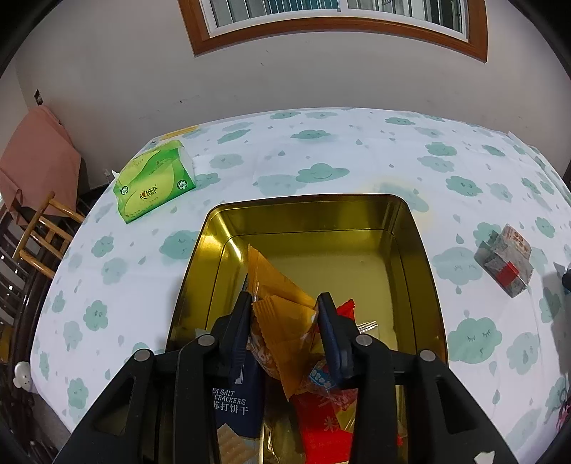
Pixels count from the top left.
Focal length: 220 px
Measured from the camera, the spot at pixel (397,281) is 17.3 cm away.
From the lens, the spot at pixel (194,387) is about 4.8 cm away.
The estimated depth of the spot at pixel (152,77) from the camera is 84.0 cm.
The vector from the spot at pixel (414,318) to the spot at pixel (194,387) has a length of 16.3 cm.
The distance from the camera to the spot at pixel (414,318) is 14.5 cm.
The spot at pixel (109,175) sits 149.6 cm from the camera.
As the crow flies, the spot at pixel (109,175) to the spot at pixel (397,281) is 226.5 cm.
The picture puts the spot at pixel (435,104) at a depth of 76.7 cm.
